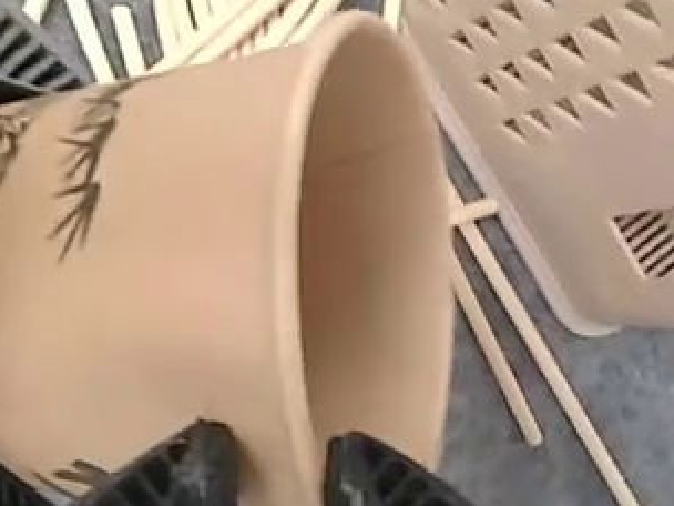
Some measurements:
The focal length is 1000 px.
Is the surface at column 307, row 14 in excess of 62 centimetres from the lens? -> no
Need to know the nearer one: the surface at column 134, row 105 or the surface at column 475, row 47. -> the surface at column 134, row 105
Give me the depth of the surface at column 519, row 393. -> roughly 34.0 centimetres
